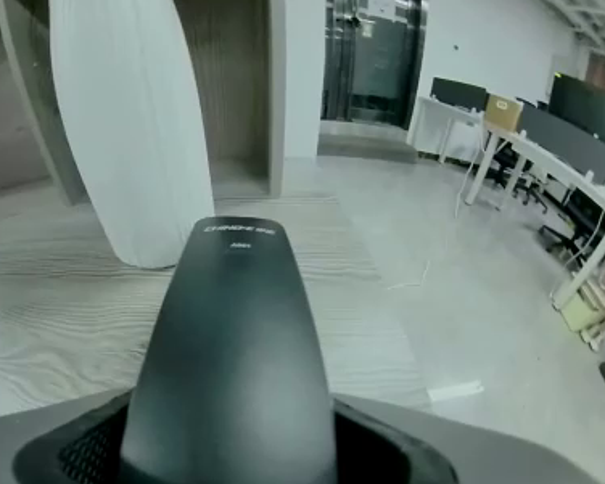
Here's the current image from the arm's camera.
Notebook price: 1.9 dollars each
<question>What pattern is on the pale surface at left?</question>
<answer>It has a wavy wood-grain pattern.</answer>
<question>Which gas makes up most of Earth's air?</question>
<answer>Nitrogen</answer>
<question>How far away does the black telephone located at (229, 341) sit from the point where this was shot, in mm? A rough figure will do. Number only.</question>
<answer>82</answer>
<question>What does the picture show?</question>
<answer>A black handset-like object is close to the camera, with a tall white object on a pale wooden surface and an office with desks and monitors behind.</answer>
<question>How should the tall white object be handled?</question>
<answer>Gently, keeping it upright</answer>
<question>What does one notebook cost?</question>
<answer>One notebook costs 1.9 dollars.</answer>
